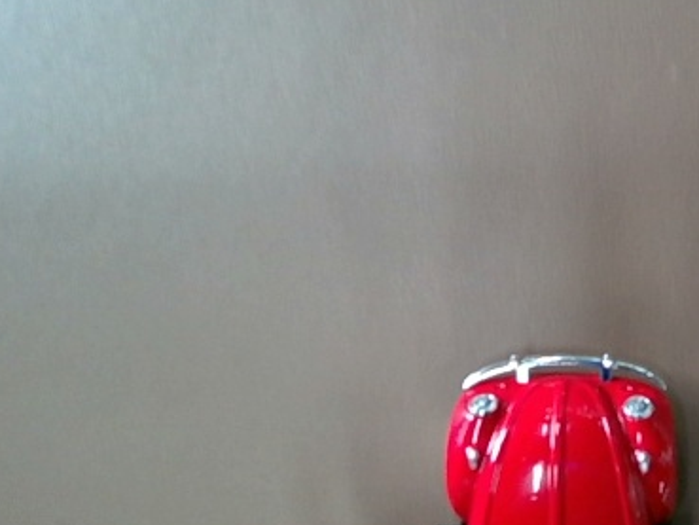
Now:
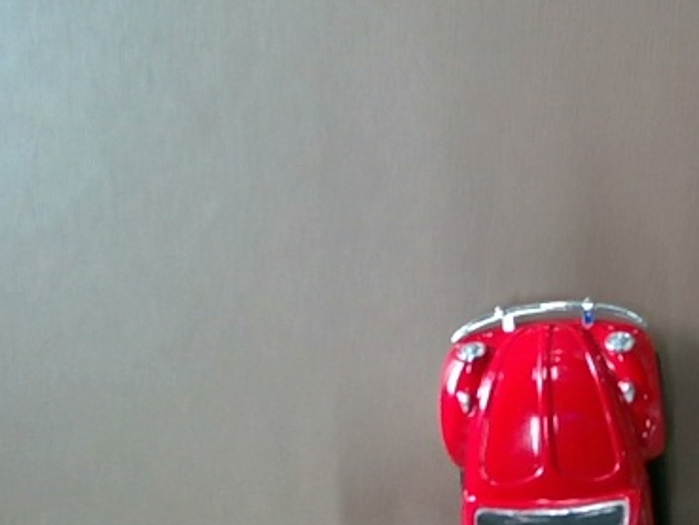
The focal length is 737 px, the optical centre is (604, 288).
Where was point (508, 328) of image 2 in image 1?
moved
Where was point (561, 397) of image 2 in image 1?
moved
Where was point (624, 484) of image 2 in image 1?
moved
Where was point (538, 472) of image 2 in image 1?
moved
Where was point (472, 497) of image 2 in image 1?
moved
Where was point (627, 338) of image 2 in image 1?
moved
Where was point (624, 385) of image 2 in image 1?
moved
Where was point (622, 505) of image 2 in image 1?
moved
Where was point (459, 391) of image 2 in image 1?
moved
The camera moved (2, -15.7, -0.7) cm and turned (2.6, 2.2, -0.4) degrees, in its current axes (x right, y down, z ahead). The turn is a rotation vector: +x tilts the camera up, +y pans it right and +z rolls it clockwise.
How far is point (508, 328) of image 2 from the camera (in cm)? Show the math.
Match in image 1: it moved, so can't triangulate
Depth by eye ≈ 15.3 cm
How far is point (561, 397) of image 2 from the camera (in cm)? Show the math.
Match in image 1: it moved, so can't triangulate
Depth by eye ≈ 14.0 cm
